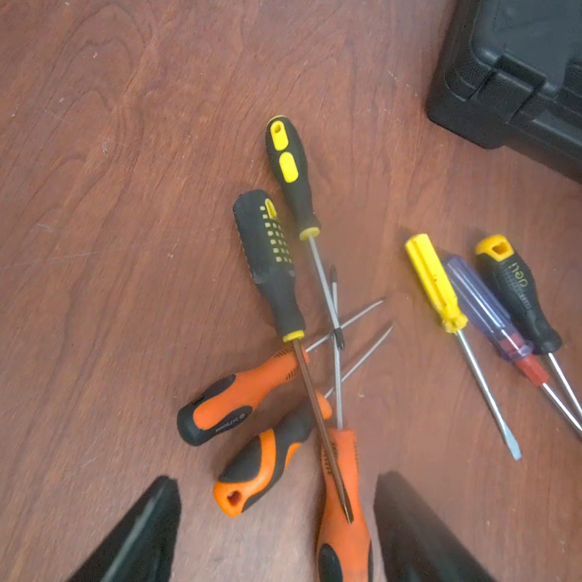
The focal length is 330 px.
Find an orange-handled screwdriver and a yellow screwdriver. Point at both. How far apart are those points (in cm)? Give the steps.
Orange-handled screwdriver: pixel (224, 405), depth ≈ 17.9 cm
Yellow screwdriver: pixel (425, 259), depth ≈ 22.7 cm
Difference in the image plane ≈ 15.4 cm
Depth difference = 22.7 − 17.9 = 4.8 cm
Straight-line distance = √(difference in the image plane² + depth difference²) = √(15.4² + 4.8²) = 16.1 cm
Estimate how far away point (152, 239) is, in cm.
21.6
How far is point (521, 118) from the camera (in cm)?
24.1
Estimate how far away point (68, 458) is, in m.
0.182
